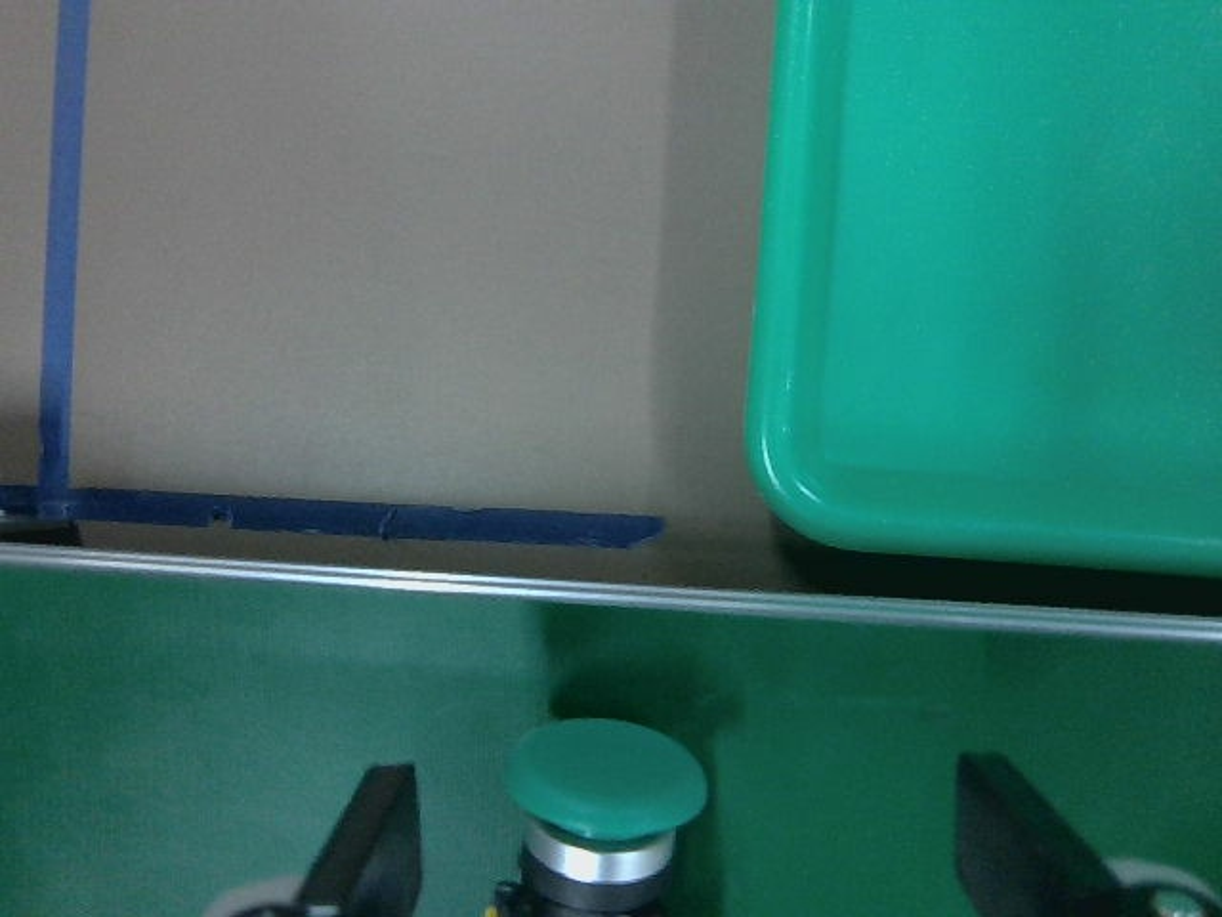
Range to the green button at 596,778? A rough figure will do. -> roughly 7 inches
Would the green button at 596,778 make it through a 2 inches-wide passage? Answer yes or no. -> yes
